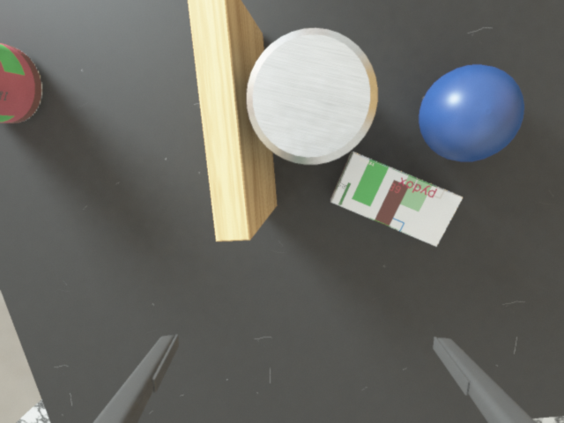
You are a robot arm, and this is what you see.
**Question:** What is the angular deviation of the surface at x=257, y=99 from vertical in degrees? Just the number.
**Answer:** 89

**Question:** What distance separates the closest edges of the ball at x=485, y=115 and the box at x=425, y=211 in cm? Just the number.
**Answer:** 2.2

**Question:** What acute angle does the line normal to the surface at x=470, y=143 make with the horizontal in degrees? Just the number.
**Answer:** 52

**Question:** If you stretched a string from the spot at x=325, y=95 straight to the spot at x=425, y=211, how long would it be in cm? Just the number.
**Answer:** 14.6

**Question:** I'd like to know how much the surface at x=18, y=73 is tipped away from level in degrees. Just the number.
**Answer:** 90

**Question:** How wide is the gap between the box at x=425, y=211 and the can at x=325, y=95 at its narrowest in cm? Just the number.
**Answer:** 0.8

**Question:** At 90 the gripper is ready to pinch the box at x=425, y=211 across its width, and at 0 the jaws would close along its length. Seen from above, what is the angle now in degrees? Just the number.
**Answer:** 22

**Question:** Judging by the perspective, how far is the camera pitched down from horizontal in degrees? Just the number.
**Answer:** 76

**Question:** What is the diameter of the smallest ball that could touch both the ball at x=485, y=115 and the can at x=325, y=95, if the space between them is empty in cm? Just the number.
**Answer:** 4.0

